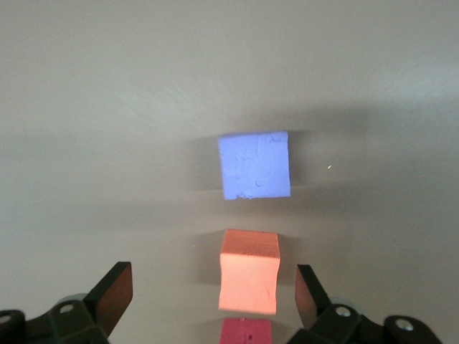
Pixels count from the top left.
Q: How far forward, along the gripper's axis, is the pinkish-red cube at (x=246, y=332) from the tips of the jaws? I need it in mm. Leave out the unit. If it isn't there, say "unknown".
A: 155
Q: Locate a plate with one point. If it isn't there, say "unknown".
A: unknown
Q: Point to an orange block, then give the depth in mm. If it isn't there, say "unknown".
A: (x=249, y=280), 274 millimeters
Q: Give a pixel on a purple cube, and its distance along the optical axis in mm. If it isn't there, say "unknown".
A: (x=254, y=165), 247 millimeters
